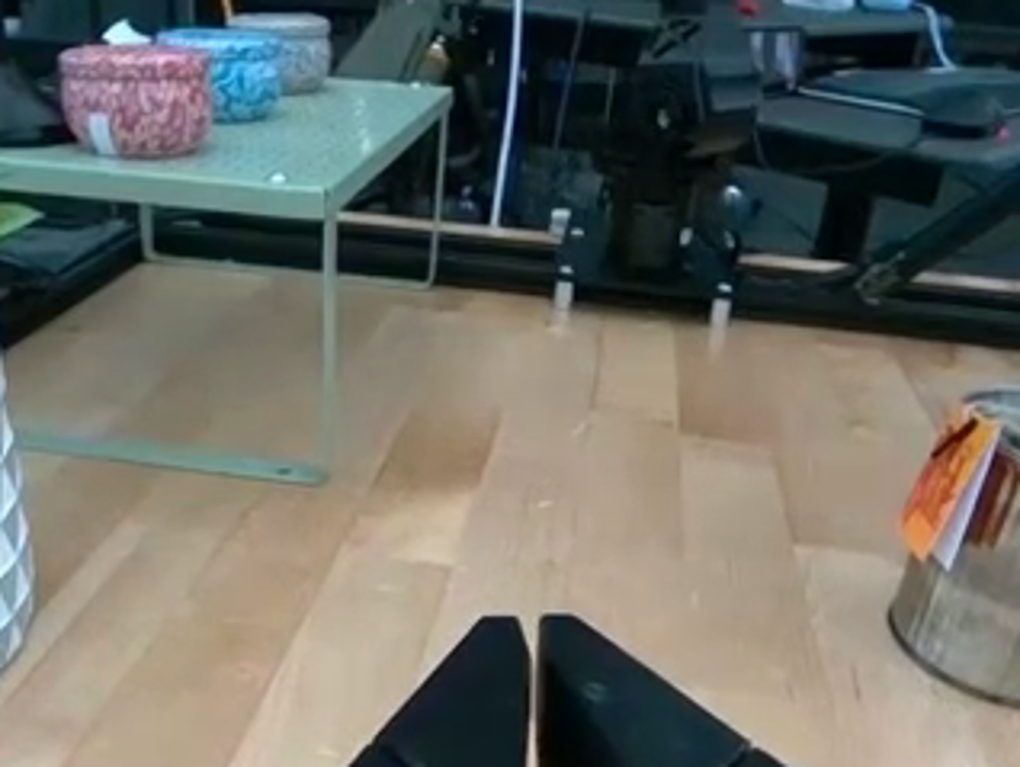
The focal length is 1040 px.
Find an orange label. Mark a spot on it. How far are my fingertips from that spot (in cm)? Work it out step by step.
Where the fingertips would meet: at (522, 662), depth ≈ 11.0 cm
Orange label: at (947, 482), depth ≈ 35.0 cm
Ahead = object depth - fingertip depth = 35.0 - 11.0 = 24.0 cm
Right of the fingertips ≈ 16.7 cm
Down from the fingertips ≈ -1.8 cm
Straight-line distance = sqrt(ahead^2 + right^2 + down^2) = sqrt(24.0^2 + 16.7^2 + (-1.8)^2) = 29.3 cm
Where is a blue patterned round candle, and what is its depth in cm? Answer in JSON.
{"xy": [242, 52], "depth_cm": 51.2}
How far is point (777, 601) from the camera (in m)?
0.40
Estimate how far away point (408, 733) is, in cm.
7.6
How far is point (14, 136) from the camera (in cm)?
44.1
